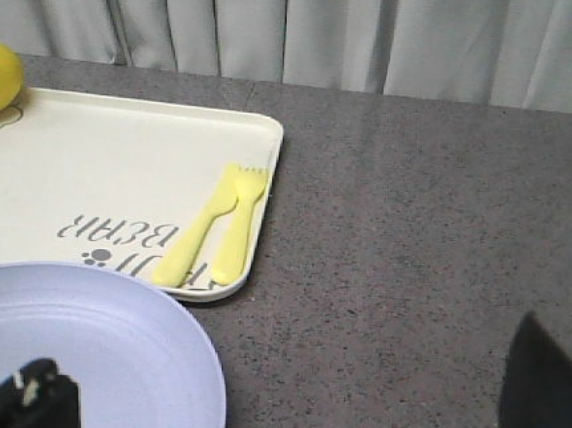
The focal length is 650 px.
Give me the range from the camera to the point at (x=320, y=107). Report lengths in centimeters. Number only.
68.0

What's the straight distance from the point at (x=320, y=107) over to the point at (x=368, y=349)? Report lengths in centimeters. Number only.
33.7

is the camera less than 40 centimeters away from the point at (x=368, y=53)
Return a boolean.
False

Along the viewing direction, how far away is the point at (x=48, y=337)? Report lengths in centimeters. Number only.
38.7

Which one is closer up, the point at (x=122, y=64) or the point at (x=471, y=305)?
point at (x=471, y=305)

